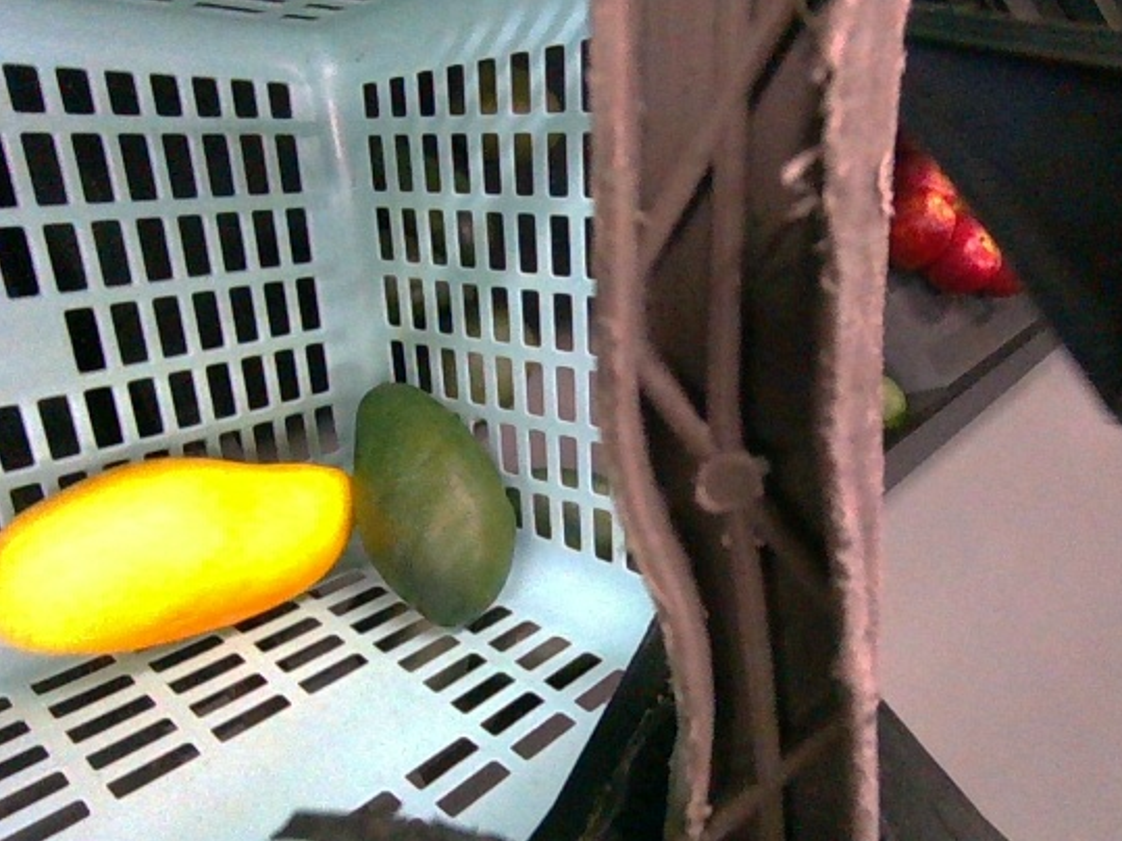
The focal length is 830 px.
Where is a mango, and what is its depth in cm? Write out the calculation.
Pixel: (167, 552)
Endpoints: (175, 459), (175, 642)
Size in the image = 642 − 459 = 183 px
True size ≈ 6.2 cm
Depth = focal length × true size ÷ size in the image = 830 × 6.2 ÷ 183 = 28.1 cm
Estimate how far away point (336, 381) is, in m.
0.342
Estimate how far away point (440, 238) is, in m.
0.309
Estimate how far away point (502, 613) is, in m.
0.316
